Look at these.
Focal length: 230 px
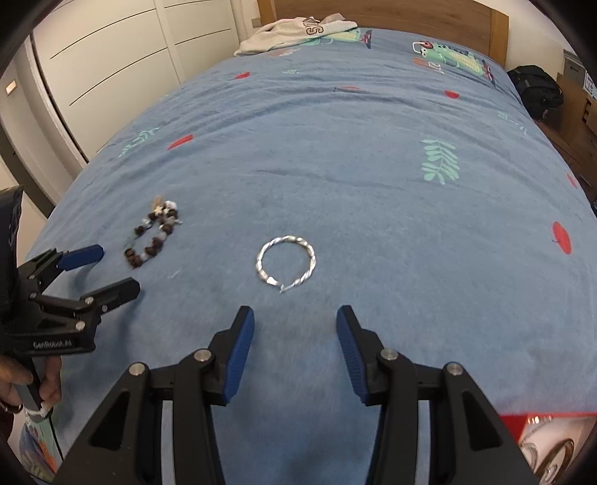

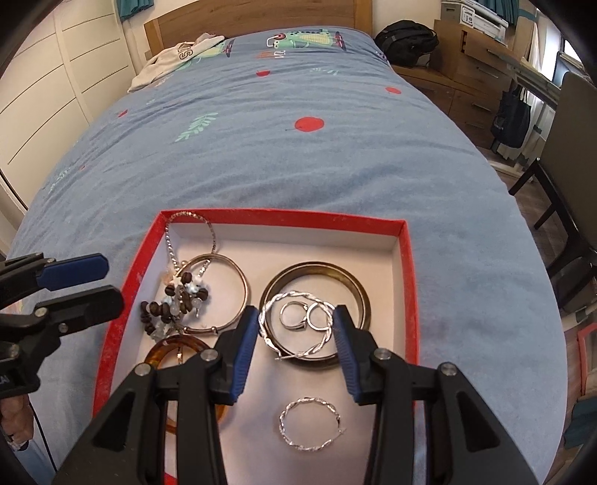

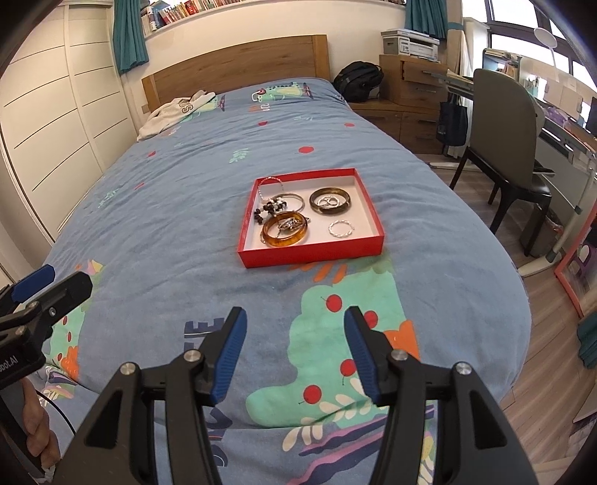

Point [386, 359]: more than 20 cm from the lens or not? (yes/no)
no
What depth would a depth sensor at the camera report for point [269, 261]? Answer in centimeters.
32.3
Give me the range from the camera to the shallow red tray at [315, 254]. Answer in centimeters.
31.6
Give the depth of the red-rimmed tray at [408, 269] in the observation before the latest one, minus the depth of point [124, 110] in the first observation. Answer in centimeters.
-59.2
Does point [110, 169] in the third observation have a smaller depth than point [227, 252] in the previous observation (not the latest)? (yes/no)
no
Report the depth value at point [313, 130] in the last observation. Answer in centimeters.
73.4
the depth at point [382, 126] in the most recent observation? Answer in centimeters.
147.7
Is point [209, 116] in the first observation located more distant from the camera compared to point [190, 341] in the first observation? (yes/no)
yes
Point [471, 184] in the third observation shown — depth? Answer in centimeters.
128.4
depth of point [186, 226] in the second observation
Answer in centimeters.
18.6
